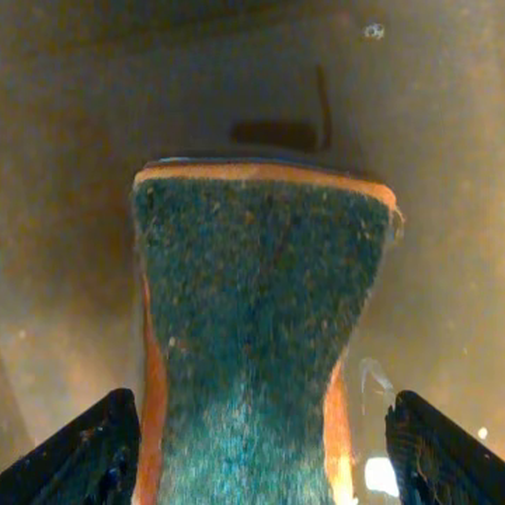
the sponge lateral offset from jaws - Right by 0.1 centimetres
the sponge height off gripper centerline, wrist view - Up by 3.7 centimetres
